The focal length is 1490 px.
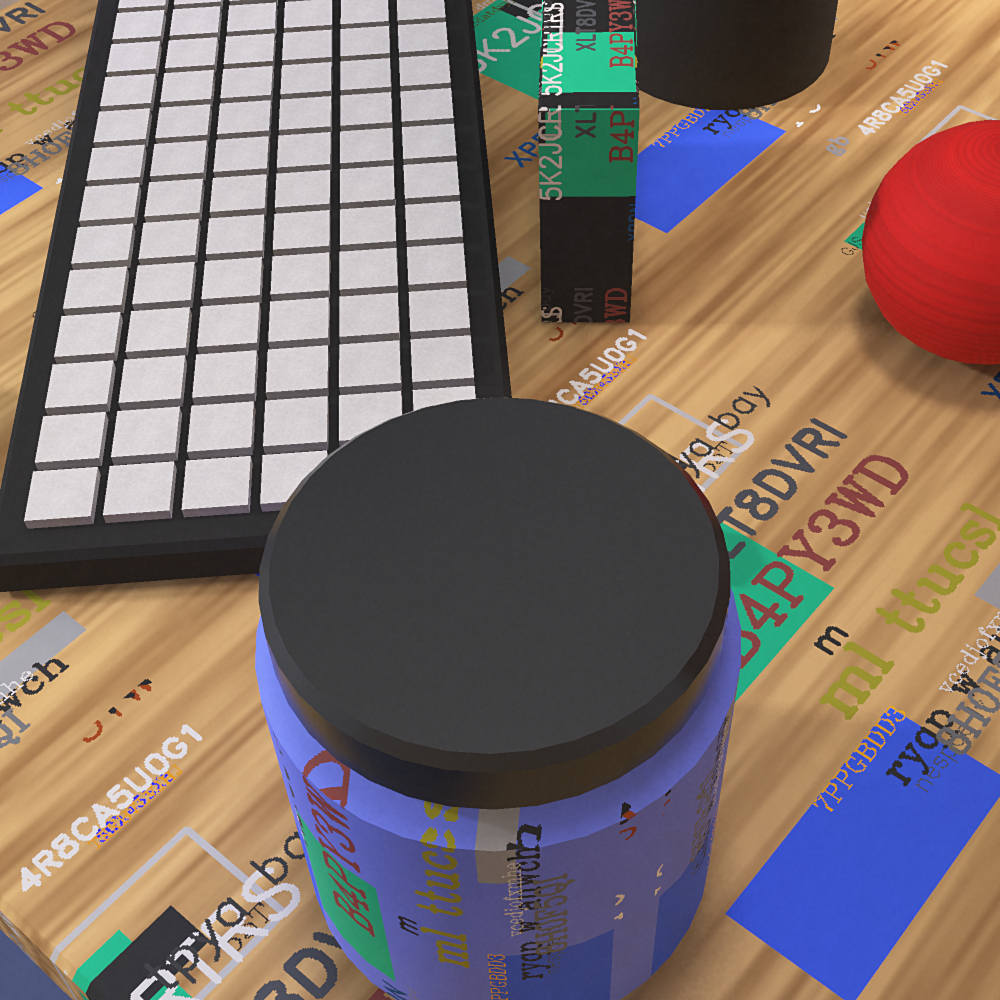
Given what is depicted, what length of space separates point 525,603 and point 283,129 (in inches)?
10.57

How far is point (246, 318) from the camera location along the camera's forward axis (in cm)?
40.4

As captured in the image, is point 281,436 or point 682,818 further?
point 281,436

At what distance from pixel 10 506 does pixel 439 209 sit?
149mm

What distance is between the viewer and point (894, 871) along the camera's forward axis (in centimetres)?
31.2

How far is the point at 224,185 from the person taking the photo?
44.2cm

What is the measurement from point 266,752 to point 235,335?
4.78 inches

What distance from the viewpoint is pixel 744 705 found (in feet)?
1.112

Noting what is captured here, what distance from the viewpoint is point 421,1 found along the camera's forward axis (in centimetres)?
50.4

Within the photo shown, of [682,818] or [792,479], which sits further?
[792,479]

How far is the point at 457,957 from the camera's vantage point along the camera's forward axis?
262 mm

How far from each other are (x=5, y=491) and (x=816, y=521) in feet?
0.664

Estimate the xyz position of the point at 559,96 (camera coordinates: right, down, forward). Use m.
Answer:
(0.015, -0.101, 0.371)

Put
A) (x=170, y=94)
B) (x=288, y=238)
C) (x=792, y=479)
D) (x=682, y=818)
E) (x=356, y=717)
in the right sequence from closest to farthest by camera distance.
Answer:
(x=356, y=717)
(x=682, y=818)
(x=792, y=479)
(x=288, y=238)
(x=170, y=94)

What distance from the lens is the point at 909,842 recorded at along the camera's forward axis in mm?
316

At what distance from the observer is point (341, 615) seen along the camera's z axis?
236mm

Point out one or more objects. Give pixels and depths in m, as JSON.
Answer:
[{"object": "keyboard", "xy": [246, 276], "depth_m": 0.415}, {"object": "box", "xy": [587, 158], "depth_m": 0.379}]

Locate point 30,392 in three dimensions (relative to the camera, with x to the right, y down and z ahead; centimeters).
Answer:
(-12.4, -2.8, 39.3)
